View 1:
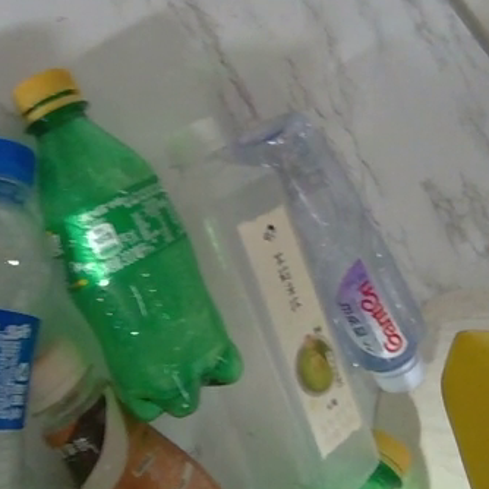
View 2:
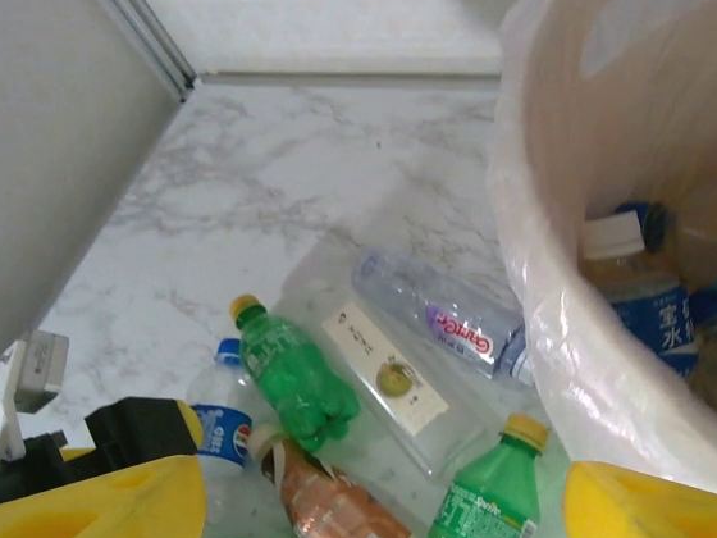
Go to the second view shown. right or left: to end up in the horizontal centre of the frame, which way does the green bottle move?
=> left
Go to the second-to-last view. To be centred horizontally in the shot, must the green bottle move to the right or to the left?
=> right
